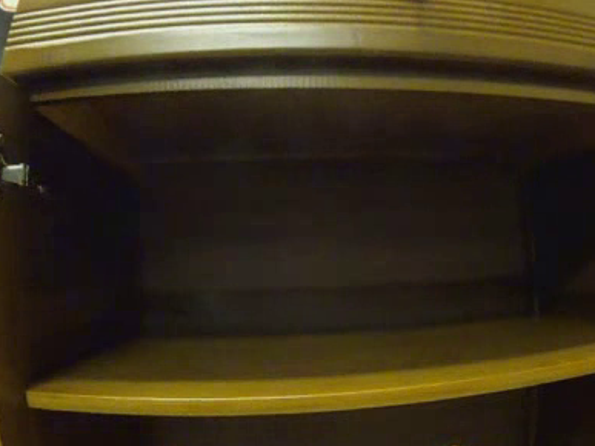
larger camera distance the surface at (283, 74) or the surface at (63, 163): The surface at (63, 163).
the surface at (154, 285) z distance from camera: 58 centimetres.
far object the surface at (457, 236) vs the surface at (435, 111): The surface at (457, 236).
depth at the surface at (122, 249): 51 centimetres.
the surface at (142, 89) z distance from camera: 27 centimetres.
